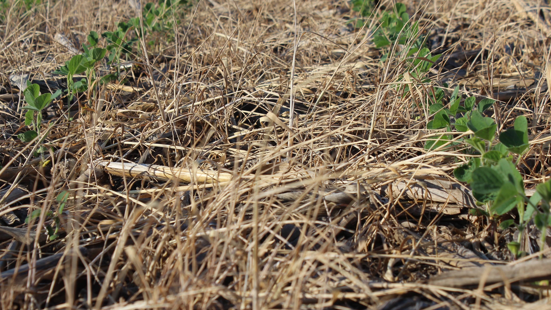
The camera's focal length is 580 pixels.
If I'm looking through this camera, how far away is the young green plant at (x=506, y=177)?
(A) 114.5 cm (B) 77.6 cm (C) 35.6 cm (D) 52.5 cm
=> D
